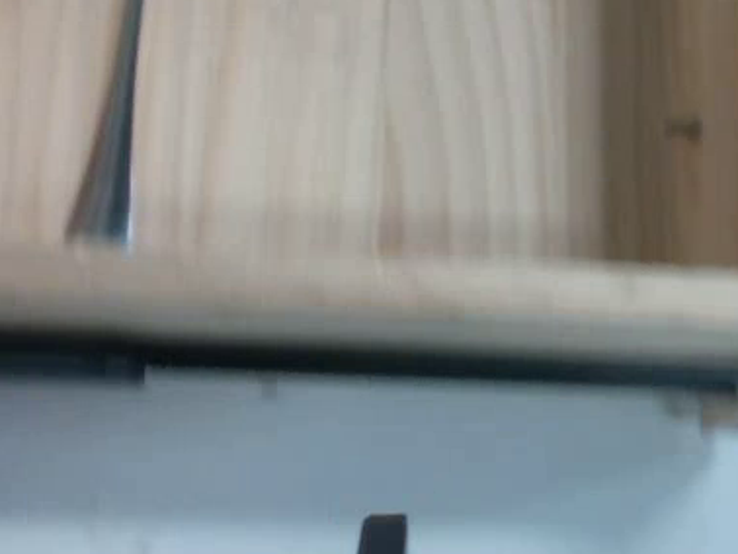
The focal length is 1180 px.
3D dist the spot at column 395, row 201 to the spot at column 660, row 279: 134 millimetres.
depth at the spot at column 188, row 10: 446 millimetres.
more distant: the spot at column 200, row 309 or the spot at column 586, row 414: The spot at column 586, row 414.
